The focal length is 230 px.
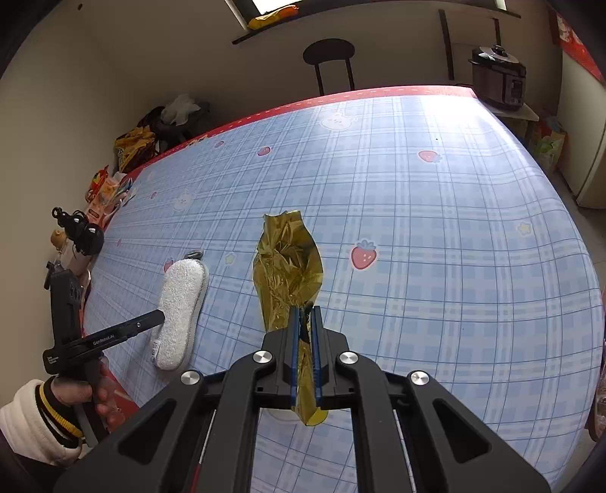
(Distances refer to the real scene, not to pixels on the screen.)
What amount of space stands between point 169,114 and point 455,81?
5.167 ft

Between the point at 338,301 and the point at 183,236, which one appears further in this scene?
the point at 183,236

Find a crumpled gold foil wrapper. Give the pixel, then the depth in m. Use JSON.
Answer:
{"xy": [288, 266], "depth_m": 0.142}

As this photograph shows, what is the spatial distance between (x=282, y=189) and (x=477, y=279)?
0.845 ft

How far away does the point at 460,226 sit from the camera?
0.618 feet

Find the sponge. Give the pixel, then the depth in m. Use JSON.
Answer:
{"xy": [182, 300], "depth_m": 0.261}

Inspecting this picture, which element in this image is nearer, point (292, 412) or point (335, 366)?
point (335, 366)

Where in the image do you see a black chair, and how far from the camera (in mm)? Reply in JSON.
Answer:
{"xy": [328, 53], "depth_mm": 728}

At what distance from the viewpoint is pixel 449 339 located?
15.0cm

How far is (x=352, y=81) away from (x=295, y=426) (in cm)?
112.4

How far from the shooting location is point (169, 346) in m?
0.231

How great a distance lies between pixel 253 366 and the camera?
0.071 metres

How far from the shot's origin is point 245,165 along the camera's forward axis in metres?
0.383

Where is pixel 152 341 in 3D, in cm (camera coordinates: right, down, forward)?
(-19.3, 11.6, 24.2)

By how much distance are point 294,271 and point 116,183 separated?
1.125m

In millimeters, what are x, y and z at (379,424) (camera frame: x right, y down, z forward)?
(20, 44, 45)

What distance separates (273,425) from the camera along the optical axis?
16.6 cm

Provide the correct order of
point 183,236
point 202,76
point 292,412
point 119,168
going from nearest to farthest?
point 292,412 → point 183,236 → point 119,168 → point 202,76

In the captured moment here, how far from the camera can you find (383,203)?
23.6cm

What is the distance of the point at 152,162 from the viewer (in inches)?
27.91

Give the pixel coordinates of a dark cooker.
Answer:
[498, 76]
